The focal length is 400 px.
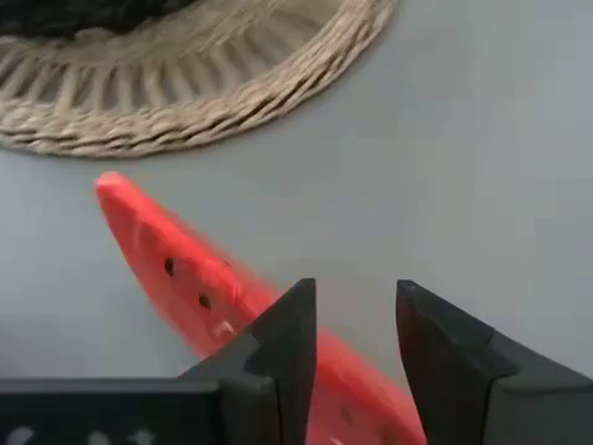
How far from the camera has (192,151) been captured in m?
0.22

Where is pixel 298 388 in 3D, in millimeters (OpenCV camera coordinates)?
(0, 31, 74)

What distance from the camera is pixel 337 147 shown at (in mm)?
220

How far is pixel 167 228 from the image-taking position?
13.1cm

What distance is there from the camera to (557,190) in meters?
0.20

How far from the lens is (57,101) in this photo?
23.3cm

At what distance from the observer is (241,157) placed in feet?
0.72

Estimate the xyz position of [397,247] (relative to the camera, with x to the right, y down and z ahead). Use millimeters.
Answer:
(50, 12, 194)

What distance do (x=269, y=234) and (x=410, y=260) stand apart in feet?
0.23

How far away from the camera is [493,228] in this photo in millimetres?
197

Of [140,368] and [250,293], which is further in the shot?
[140,368]

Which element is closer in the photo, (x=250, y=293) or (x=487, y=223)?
(x=250, y=293)

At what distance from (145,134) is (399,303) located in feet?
0.57

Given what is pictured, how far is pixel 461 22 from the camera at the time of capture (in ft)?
0.84

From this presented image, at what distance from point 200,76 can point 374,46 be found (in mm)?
109

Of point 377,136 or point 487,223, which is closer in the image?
point 487,223

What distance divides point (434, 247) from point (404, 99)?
0.09 metres

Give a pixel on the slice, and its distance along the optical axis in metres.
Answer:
(171,261), 0.134 metres
